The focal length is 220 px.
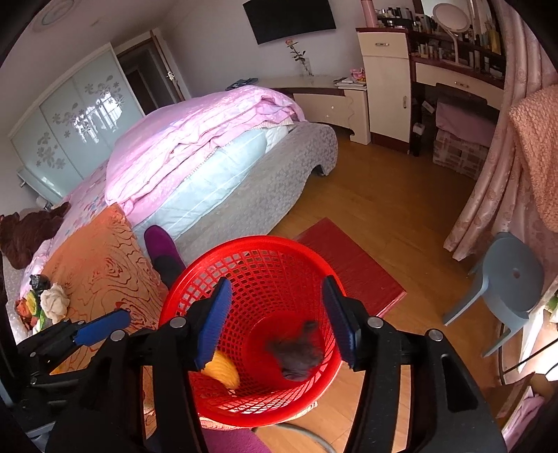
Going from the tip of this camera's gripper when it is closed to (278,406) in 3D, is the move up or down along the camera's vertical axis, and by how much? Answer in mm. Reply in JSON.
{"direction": "down", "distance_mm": 121}

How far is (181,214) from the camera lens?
28.76 inches

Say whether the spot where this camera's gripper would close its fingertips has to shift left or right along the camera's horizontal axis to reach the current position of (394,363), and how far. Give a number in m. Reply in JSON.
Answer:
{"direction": "right", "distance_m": 0.037}

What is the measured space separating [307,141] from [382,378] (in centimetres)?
97.2

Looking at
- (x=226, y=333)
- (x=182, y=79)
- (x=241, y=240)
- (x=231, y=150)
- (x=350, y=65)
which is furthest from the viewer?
(x=182, y=79)

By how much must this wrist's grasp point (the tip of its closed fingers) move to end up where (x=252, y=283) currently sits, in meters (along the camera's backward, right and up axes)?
(-0.157, -0.034, -0.036)

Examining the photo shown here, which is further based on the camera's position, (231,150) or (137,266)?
(231,150)

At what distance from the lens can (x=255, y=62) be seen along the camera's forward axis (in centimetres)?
180.3

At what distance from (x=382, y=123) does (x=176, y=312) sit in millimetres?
1366

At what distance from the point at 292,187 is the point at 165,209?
54.1cm

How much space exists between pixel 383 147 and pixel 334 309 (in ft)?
4.61

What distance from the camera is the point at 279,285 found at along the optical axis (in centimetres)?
28.6

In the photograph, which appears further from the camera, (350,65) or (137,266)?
(350,65)

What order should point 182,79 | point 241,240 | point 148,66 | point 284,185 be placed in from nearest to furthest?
point 241,240, point 284,185, point 148,66, point 182,79

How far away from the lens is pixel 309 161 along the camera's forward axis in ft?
3.13

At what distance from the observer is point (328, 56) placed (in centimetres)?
124.5

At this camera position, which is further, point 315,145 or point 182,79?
point 182,79

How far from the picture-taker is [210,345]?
79 mm

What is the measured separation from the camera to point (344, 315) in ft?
0.28

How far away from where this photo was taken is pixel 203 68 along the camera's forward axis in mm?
2420

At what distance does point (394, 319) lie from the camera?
59.0cm

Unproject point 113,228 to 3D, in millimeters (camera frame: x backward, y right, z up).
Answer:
(-319, -307, 3)

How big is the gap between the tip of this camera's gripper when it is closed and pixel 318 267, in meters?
0.08

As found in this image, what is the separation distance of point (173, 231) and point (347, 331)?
2.547 ft

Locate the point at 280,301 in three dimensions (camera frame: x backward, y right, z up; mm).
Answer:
(-310, 5, -107)

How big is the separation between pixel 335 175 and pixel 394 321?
806 millimetres

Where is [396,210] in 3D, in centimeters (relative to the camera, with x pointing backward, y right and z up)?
(-86.3, 53.9, 8.5)
